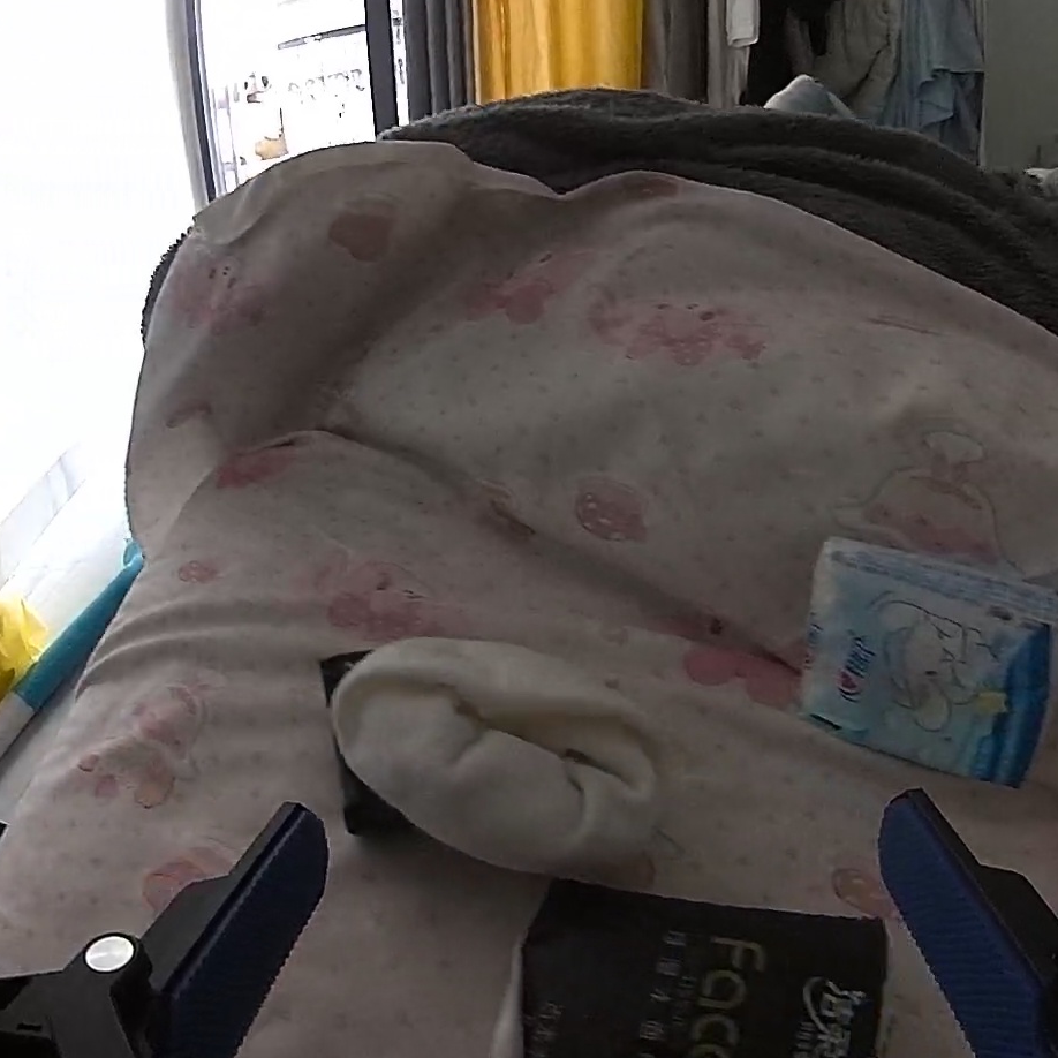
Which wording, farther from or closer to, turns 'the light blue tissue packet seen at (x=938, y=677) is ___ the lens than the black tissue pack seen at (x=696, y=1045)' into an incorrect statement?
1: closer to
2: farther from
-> 1
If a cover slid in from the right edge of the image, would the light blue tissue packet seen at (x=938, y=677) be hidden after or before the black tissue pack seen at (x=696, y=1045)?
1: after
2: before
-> 2
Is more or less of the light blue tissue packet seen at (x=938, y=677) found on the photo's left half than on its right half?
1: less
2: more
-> 1
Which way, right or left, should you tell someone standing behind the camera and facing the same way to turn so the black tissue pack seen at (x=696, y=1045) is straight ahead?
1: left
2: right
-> 2
